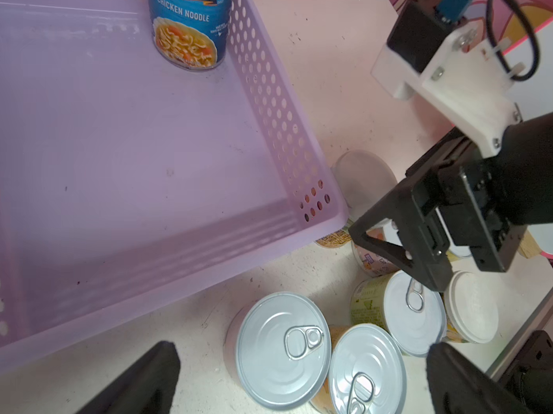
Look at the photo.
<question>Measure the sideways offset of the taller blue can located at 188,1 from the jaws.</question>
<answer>Probably 11.0 cm left.</answer>
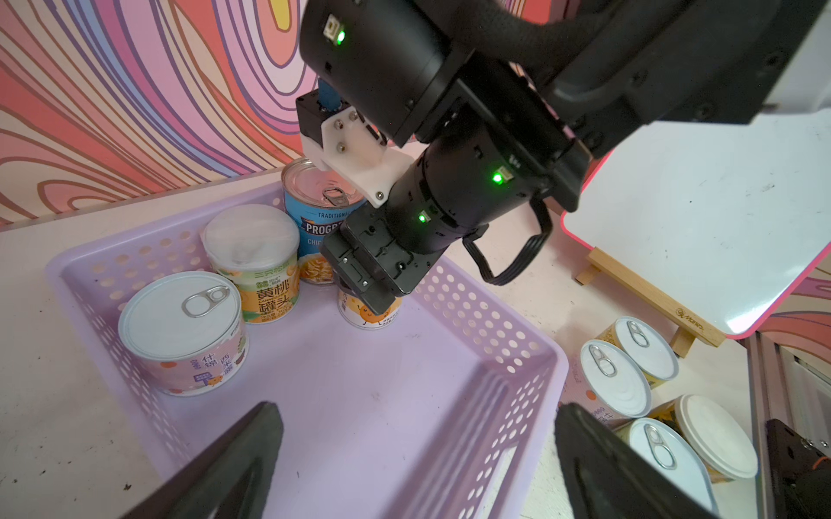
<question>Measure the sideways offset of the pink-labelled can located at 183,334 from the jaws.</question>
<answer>Probably 17.1 cm left.</answer>
